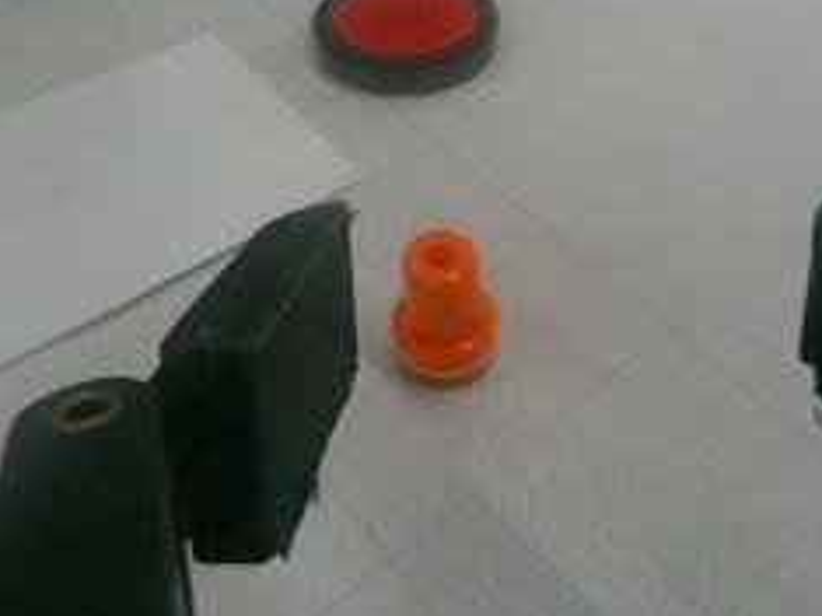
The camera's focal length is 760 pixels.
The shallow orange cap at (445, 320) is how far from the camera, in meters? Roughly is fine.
0.18 meters.
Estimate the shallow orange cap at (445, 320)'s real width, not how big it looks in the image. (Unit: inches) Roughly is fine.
1 inch.
